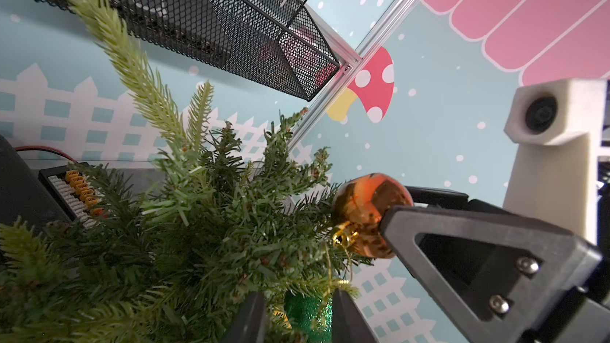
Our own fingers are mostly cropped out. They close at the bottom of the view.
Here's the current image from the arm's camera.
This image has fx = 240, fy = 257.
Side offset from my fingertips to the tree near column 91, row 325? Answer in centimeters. left by 10.2
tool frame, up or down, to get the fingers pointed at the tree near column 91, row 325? down
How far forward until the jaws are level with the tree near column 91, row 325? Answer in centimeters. 1.8
